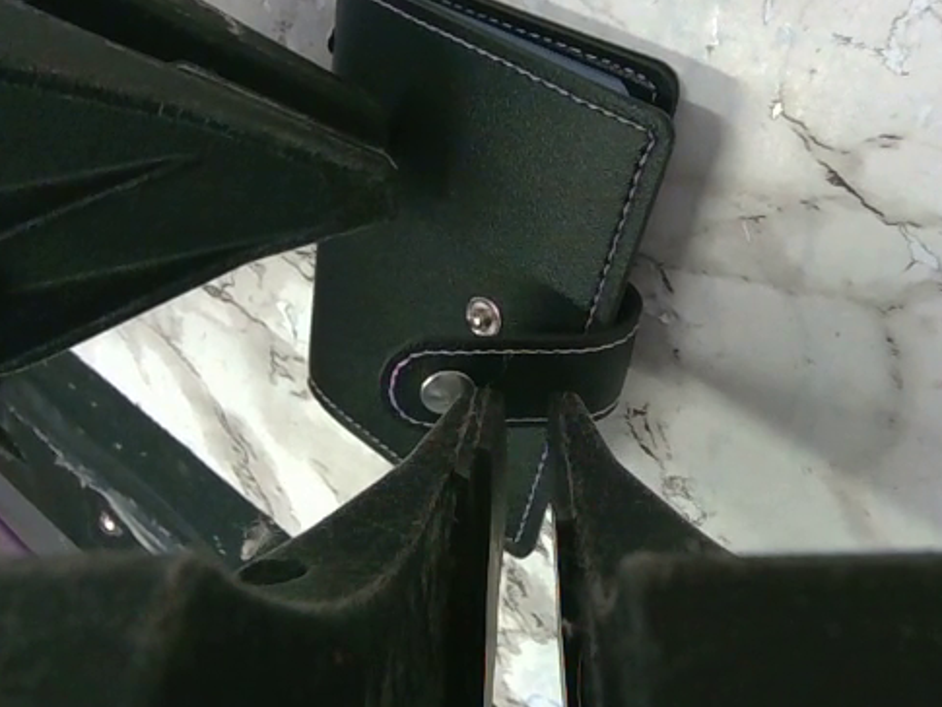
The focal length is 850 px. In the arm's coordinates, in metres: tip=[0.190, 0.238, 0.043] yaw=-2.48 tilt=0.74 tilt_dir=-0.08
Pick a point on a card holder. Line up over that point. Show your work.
Card holder: pixel (472, 290)
Where the gripper would land: (615, 342)
Error right in the image: about -0.024 m
Error up in the image: about 0.011 m
Image right, in the arm's axes = (cos(yaw), sin(yaw)) = (cos(-2.48), sin(-2.48)) = (-0.789, -0.614)
Image up, in the arm's axes = (-sin(yaw), cos(yaw)) = (0.614, -0.789)
Move = error right * image right + error up * image up = -0.024 * (-0.789, -0.614) + 0.011 * (0.614, -0.789) = (0.026, 0.006) m
Goal = tip + move = (0.190, 0.238) + (0.026, 0.006) = (0.216, 0.244) m
Distance to move = sqrt(0.026^2 + 0.006^2) = 0.027 m
Lined up before the move (within 0.02 m)? 0.027 >= 0.02, so no
